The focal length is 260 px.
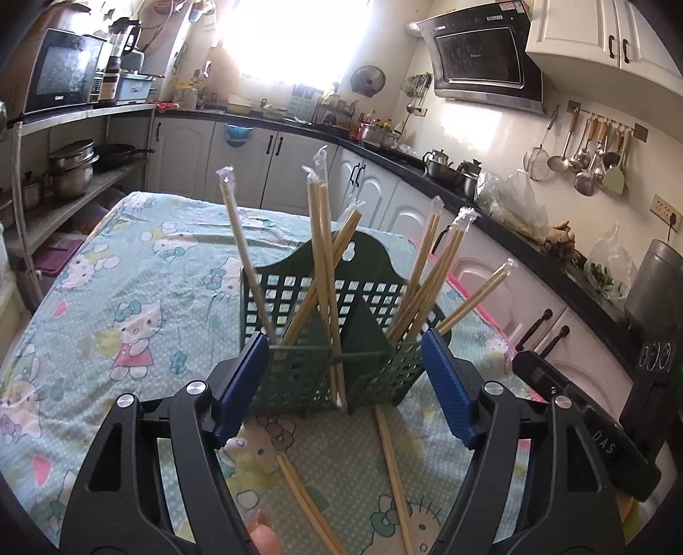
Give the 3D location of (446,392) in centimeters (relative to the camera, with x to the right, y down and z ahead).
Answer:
(4.0, 4.5, 8.6)

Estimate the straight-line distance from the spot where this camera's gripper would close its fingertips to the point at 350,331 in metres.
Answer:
0.119

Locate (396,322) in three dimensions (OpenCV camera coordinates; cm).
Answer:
(5.7, 5.1, 26.1)

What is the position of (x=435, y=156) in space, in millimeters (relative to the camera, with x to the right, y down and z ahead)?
(456, -564, 1131)

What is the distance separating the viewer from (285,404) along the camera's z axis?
0.684ft

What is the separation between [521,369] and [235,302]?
0.321m

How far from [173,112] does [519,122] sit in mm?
1936

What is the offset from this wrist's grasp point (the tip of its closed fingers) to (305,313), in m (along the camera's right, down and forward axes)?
(-0.029, -0.002, 0.078)

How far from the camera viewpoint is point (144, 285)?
0.931ft

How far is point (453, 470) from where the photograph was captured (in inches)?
7.92

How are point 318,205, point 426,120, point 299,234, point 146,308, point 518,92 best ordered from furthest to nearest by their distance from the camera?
1. point 426,120
2. point 518,92
3. point 299,234
4. point 146,308
5. point 318,205

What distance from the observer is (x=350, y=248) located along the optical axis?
0.230 meters

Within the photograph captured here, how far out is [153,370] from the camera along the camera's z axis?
0.201 metres

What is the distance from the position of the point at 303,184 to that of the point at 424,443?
5.575ft

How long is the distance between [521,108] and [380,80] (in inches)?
53.95

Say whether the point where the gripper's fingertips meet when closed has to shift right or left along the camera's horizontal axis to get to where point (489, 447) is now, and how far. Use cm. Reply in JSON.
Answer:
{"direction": "right", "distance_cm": 4.0}

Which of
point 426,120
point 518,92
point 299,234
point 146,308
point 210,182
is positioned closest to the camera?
point 146,308

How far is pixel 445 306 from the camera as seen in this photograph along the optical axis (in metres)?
0.489

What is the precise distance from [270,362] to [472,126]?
164.2 centimetres

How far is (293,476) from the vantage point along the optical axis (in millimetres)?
168

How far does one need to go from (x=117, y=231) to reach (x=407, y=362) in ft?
1.663

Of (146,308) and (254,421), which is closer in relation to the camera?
(254,421)

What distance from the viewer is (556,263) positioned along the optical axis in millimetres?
562

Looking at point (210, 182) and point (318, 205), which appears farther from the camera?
point (210, 182)

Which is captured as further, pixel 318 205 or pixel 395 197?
pixel 395 197

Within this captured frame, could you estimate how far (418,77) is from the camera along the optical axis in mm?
1679

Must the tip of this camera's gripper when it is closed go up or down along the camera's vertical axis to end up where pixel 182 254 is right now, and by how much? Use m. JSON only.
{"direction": "up", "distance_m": 0.064}
